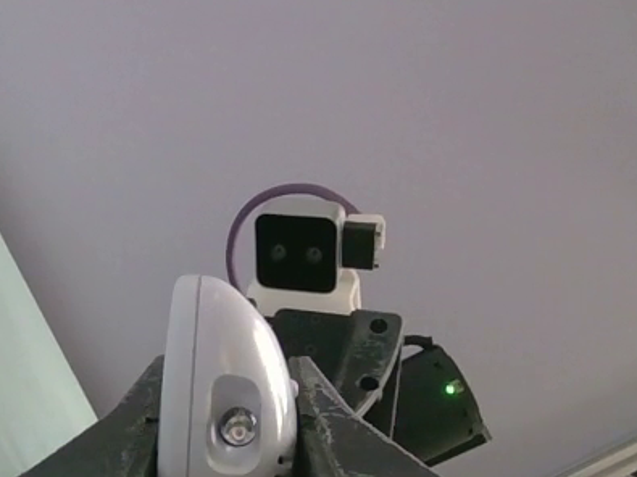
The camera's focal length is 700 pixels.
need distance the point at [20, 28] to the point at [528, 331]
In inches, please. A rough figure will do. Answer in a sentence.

As the crow flies, the point at [20, 28] to the point at [528, 331] is 28 in.

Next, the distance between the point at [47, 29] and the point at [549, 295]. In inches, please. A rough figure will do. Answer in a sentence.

The vector from the point at [47, 29] to the point at [549, 295] has a length of 27 in.

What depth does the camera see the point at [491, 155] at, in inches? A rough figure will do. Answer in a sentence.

Measured from the camera, the point at [491, 155] is 34 in away.

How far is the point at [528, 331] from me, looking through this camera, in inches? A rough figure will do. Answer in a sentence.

The picture puts the point at [528, 331] at a depth of 34 in.

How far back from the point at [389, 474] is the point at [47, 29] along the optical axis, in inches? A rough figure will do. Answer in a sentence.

Along the optical axis, the point at [47, 29] is offset behind the point at [389, 474] by 28 in.

